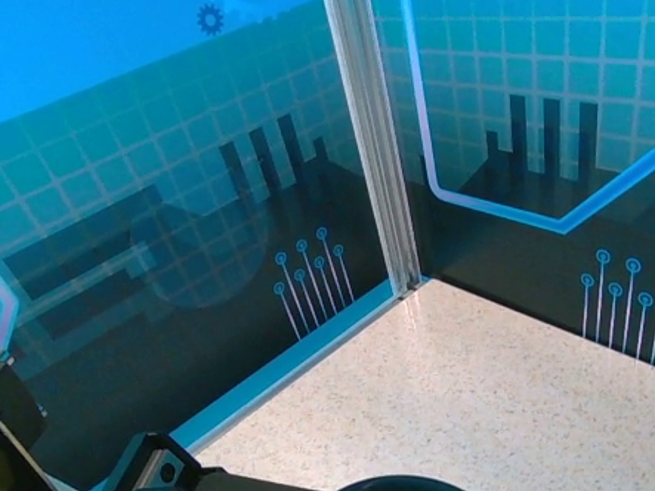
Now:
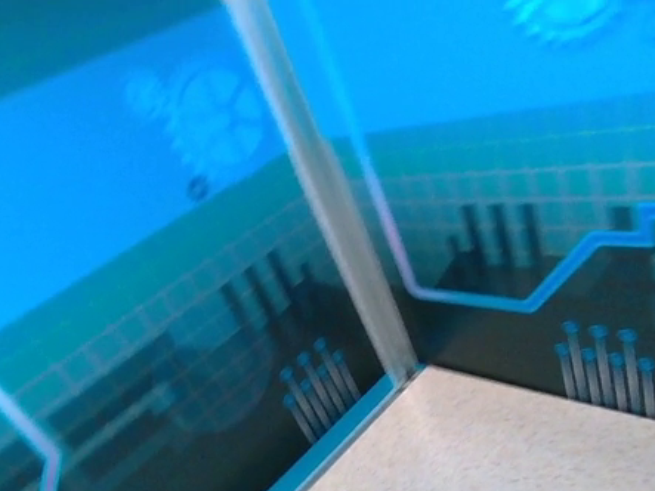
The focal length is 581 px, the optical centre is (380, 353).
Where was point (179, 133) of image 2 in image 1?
out of view
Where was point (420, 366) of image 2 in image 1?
[423, 277]
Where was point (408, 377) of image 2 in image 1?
[410, 287]
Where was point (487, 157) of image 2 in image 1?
[555, 37]
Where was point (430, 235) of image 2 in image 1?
[467, 127]
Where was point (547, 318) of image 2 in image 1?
[580, 243]
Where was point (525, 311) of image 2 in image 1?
[557, 231]
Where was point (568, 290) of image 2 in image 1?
[611, 214]
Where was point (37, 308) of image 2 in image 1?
[3, 125]
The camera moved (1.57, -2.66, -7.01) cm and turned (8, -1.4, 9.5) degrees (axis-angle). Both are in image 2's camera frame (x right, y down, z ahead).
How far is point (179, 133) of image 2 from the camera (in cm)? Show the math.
Match in image 1: out of view, so can't triangulate
Depth ≈ 71.4 cm
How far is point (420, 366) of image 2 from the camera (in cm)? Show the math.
Match in image 1: (423, 277)
Lens distortion: small
With the camera's turn undone = (423, 277) rotated by (-8, 1.4, -9.5) degrees = (430, 351)
Parallax in y = 351 - 366 = -15 px
Pixels from centre = 351 - 353 = -2 px
Depth = (focal length × move down - pixels from centre × move ahead) / parallax = (581 × (-2.66) - (-2) × (-7.01)) / (-15) = (-1545.46 - 14.02) / (-15) = -1559.48 / (-15) = 104.0 cm
